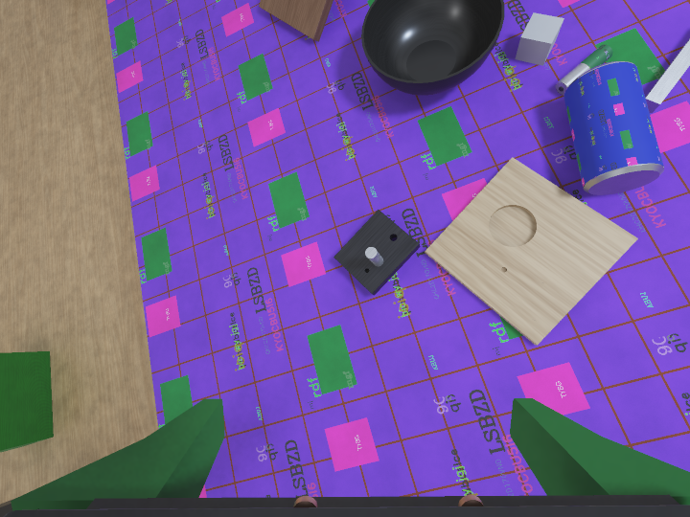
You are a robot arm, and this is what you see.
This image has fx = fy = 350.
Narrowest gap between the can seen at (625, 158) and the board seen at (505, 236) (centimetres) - 1.1 centimetres
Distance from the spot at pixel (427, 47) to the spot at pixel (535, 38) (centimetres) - 13.5 centimetres
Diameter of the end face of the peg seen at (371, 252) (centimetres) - 1.3 centimetres
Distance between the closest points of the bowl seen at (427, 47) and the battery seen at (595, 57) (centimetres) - 8.8 centimetres
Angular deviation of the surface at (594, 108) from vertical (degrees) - 50 deg
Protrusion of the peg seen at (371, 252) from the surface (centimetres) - 4.7 centimetres
